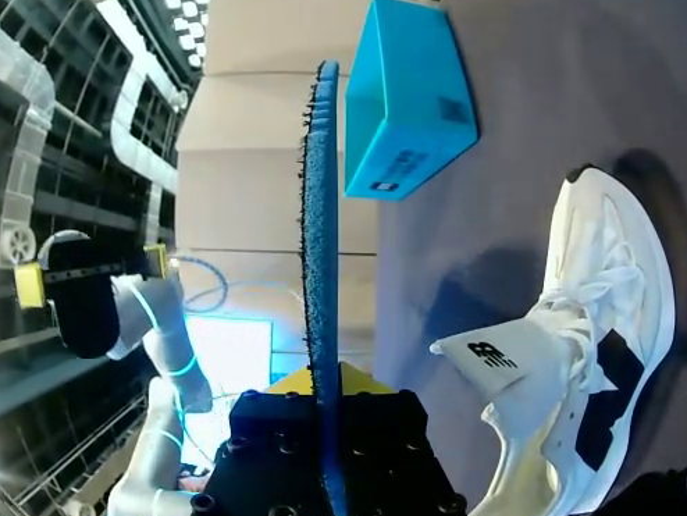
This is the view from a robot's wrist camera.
Prompt: Where along the depth axis is the surface at (305,28), counting from the camera (m)?
Response: 1.69m

Prompt: Camera-to-surface at (234,145) range (m)?
Response: 1.66m

Prompt: Would you say the surface at (259,178) sits under 1m away from the camera? Answer yes or no.
Response: no

Prompt: For this image, is the camera closer to the surface at (449,210) or not, when compared with the surface at (120,385)? Answer yes or no.
Response: yes

Prompt: 8.2m: is the surface at (111,127) farther than that from the camera? Answer yes or no.
Response: no

Prompt: How far does the surface at (111,419) lie from the point of view of this shot (m)?
Response: 3.89m

Prompt: Roughly how far is the surface at (111,419) from the surface at (111,127) in the actual scene (m)?
Response: 5.77m

